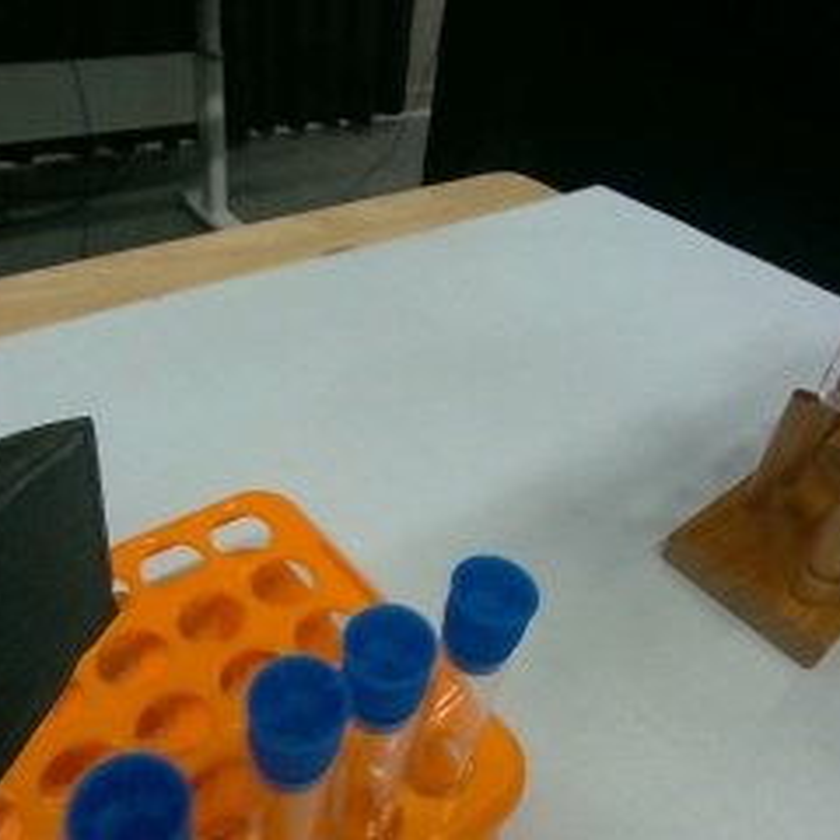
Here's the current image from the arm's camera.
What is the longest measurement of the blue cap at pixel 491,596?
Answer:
close to 0.021 m
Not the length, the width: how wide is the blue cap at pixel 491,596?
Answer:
About 0.015 m, judging by the image.
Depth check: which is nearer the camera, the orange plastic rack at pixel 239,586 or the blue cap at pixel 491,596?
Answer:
Should be the blue cap.
